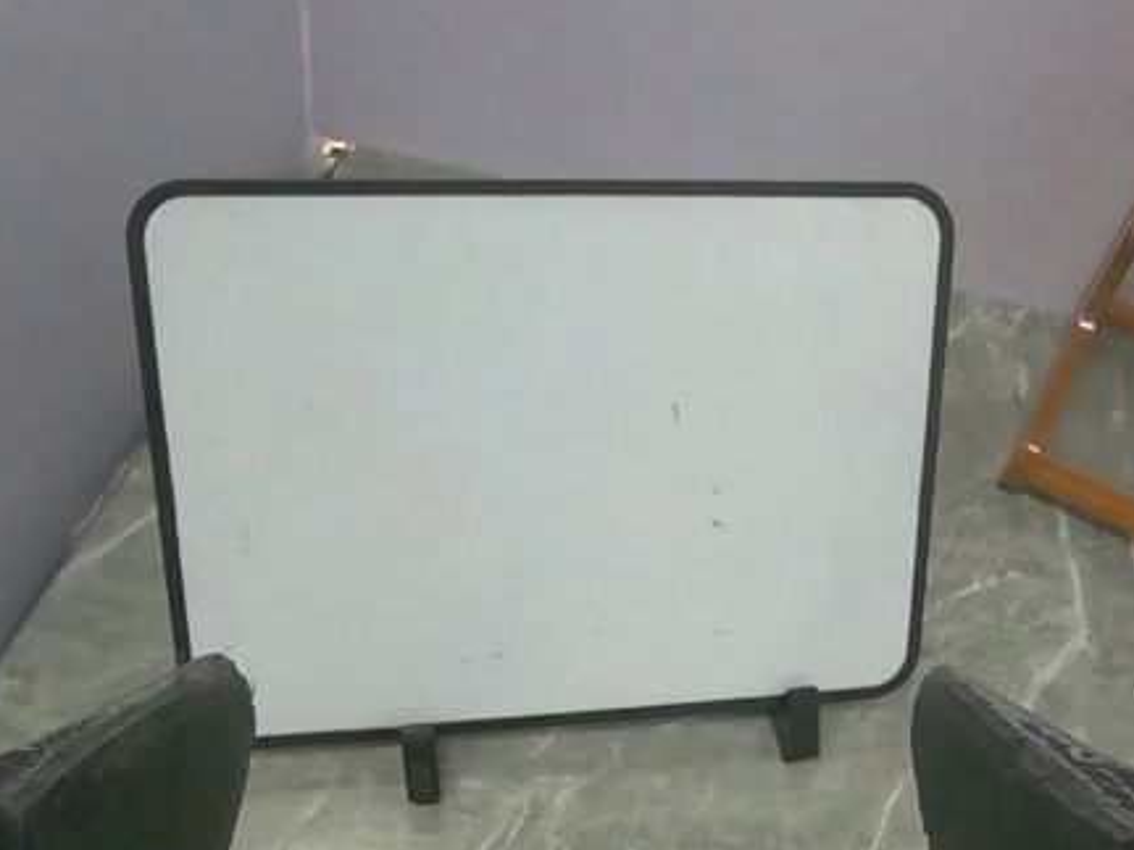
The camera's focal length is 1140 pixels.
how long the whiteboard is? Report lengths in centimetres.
29.6
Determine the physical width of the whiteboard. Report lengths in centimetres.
20.6
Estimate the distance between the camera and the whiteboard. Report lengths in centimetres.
42.3
